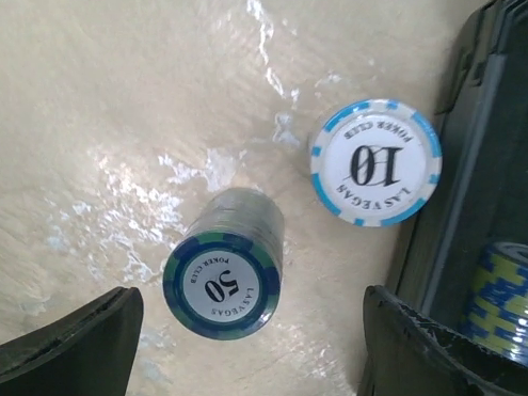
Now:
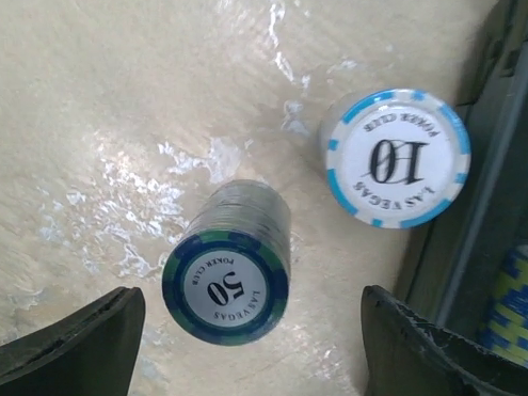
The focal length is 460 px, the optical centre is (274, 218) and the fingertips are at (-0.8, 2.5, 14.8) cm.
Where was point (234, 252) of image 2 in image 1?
[229, 252]
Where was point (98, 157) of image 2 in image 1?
[102, 169]
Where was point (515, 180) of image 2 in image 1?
[487, 181]
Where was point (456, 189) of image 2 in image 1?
[430, 189]
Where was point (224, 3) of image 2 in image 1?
[217, 25]
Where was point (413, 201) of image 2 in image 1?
[391, 201]
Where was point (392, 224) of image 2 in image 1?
[372, 223]
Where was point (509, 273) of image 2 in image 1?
[485, 267]
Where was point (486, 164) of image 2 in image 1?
[461, 167]
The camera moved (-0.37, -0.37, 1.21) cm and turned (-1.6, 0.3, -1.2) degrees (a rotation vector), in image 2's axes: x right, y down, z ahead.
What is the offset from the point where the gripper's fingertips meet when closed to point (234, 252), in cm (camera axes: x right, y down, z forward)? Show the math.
In image 1: (229, 252)
Lens distortion: small
Without the rotation = (229, 252) rotated by (1.6, -0.3, 1.2) degrees = (226, 238)
Disparity in y = 238 - 252 = -14 px
Pixels from centre = 238 - 218 = 20 px
Depth = (focal length * move down - pixels from centre * move ahead) / disparity = (460 * (-0.37) - 20 * 1.21) / (-14) = (-170.2 - 24.2) / (-14) = -194.4 / (-14) = 13.9 cm
Right of the camera = (x - centre x) * depth / focal length = (234 - 274) * 13.9 / 460 = -1.2 cm
Down from the camera = (y - centre y) * depth / focal length = (252 - 218) * 13.9 / 460 = 1.0 cm
Offset = (right, down, depth) - fingertips = (-1.2, 1.0, 13.9) - (-0.8, 2.5, 14.8) = (-0.4, -1.5, -0.9) cm
Between the fingers? maybe
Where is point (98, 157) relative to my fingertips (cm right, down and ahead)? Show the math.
In image 1: (102, 169)
Lens distortion: small
Without the rotation = (102, 169) rotated by (1.6, -0.3, 1.2) degrees = (100, 152)
Disparity in y = 152 - 157 = -5 px, too small to triangulate
Depth by eye ~ 20.0 cm
Right of the camera = (x - centre x) * depth / focal length = (98 - 274) * 20.0 / 460 = -7.7 cm
Down from the camera = (y - centre y) * depth / focal length = (157 - 218) * 20.0 / 460 = -2.7 cm
Offset = (right, down, depth) - fingertips = (-7.7, -2.7, 20.0) - (-0.8, 2.5, 14.8) = (-6.9, -5.2, 5.2) cm
Between the fingers? no
